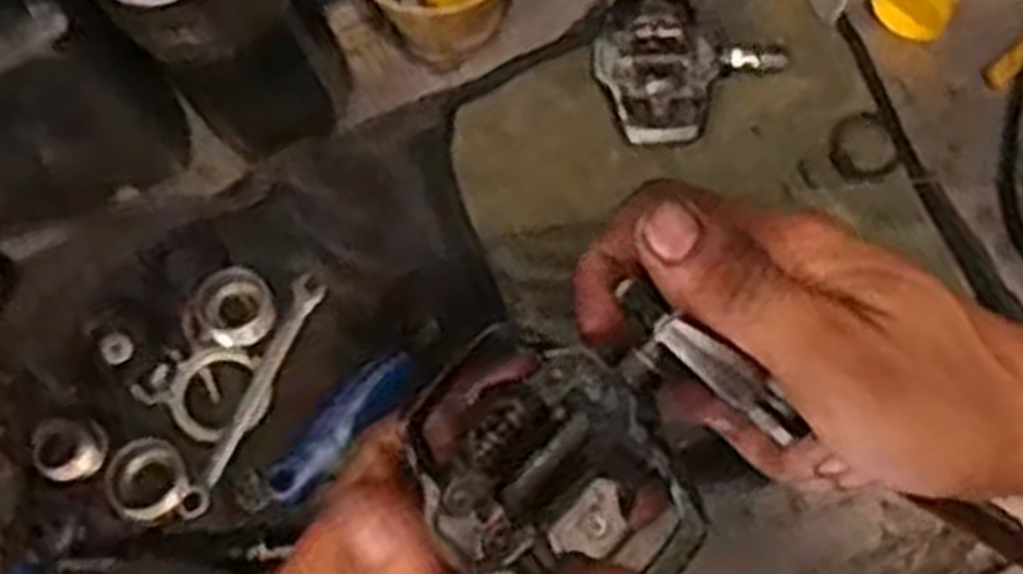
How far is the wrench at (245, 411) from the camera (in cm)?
60.9
